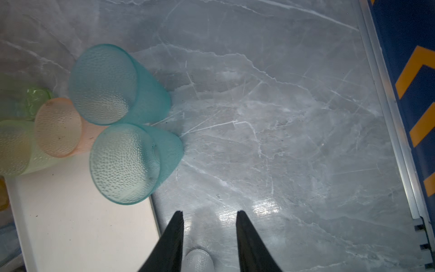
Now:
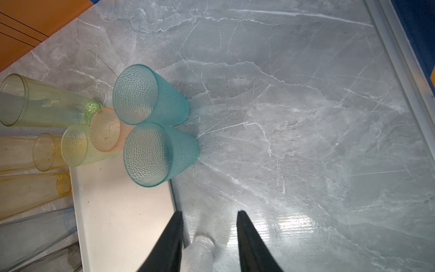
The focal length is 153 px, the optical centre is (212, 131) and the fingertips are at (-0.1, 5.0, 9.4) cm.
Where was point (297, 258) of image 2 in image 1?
[283, 254]
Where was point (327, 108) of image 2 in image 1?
[315, 109]
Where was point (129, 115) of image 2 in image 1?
[94, 110]
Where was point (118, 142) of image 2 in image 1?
[79, 144]
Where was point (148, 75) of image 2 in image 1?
[122, 60]
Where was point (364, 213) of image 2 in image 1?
[342, 208]
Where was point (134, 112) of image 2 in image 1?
[101, 107]
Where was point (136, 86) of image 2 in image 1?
[103, 73]
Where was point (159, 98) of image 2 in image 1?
[139, 92]
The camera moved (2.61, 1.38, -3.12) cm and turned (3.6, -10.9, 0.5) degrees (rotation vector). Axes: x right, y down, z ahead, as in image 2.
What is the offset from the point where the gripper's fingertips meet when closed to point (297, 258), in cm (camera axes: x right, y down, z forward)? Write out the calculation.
In image 1: (283, 254)
Lens distortion: small
Without the rotation = (283, 254) rotated by (-3.6, 10.9, -0.5) degrees = (330, 287)
Disparity in x = 330 - 297 = 33 px
Pixels from centre = 330 - 212 = 118 px
Depth = (focal length · move right - pixels from centre · move ahead) / disparity = (153 · 2.61 - 118 · (-3.12)) / 33 = (399.33 - (-368.16)) / 33 = 767.49 / 33 = 23.3 cm
Right of the camera ≈ 13.1 cm
Down from the camera ≈ 18.1 cm
From the fingertips = (right, down, depth) - fingertips = (13.1, 18.1, 23.3) - (-0.1, 5.0, 9.4) = (13.2, 13.1, 13.9) cm
Would the fingertips close on that exact spot? no
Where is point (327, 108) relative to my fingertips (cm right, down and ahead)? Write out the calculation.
In image 1: (315, 109)
Lens distortion: small
Without the rotation = (315, 109) rotated by (-3.6, 10.9, -0.5) degrees = (363, 115)
Disparity in x = 363 - 327 = 36 px
Pixels from centre = 363 - 212 = 151 px
Depth = (focal length · move right - pixels from centre · move ahead) / disparity = (153 · 2.61 - 151 · (-3.12)) / 36 = (399.33 - (-471.12)) / 36 = 870.45 / 36 = 24.2 cm
Right of the camera ≈ 18.3 cm
Down from the camera ≈ -3.5 cm
From the fingertips = (right, down, depth) - fingertips = (18.3, -3.5, 24.2) - (-0.1, 5.0, 9.4) = (18.4, -8.5, 14.8) cm
Would the fingertips close on that exact spot? no
